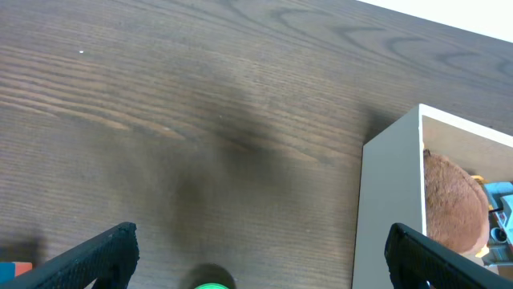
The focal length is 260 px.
[INFO] the brown plush toy forward separation from the gripper tips along the gripper's pointing direction: 5.0 inches.
[INFO] gripper tip distance to the box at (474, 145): 12.0 inches.
[INFO] the brown plush toy lateral offset from jaws: Right by 7.5 inches.
